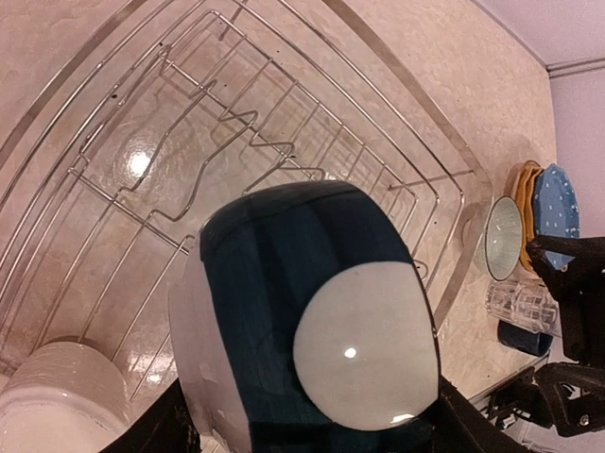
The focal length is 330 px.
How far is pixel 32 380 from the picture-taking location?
0.124 m

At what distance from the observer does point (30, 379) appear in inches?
4.87

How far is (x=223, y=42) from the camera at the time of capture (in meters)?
0.264

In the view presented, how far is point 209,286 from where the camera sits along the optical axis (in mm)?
77

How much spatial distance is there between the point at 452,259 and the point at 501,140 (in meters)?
0.237

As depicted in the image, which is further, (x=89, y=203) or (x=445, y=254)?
(x=445, y=254)

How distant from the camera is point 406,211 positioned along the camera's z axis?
1.220 feet

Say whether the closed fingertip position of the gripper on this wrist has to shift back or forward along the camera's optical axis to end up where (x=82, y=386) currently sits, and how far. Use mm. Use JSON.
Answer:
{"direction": "forward", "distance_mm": 49}

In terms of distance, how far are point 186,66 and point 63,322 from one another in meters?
0.236

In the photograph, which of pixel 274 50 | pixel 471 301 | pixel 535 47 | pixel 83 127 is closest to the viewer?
pixel 83 127

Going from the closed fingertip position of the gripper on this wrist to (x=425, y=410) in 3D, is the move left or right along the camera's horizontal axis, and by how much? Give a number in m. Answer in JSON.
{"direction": "right", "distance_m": 0.029}

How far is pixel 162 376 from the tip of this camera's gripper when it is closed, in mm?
215

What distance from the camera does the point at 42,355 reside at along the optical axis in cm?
16.2

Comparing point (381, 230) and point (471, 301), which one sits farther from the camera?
point (471, 301)

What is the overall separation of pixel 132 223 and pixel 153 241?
0.073 ft

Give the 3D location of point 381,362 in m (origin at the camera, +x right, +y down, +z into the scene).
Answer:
(0.017, 0.030, 0.069)

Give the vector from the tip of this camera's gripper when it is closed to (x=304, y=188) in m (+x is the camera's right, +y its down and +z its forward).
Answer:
(-0.001, -0.062, 0.004)

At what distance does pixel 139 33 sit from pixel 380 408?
306 mm

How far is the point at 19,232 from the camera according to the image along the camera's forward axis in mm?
194

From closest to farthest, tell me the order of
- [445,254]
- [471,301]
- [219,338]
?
1. [219,338]
2. [445,254]
3. [471,301]

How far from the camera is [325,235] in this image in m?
0.081

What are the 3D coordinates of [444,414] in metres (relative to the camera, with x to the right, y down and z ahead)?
(0.036, 0.049, 0.072)

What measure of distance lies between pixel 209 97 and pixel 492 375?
62.4cm

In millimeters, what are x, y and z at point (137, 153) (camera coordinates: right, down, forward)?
(-131, -58, 238)

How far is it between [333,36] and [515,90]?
423 mm

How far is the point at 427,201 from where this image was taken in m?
0.389
